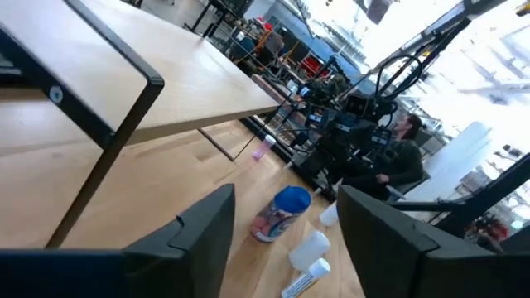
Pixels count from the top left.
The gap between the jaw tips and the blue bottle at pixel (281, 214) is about 271 mm.
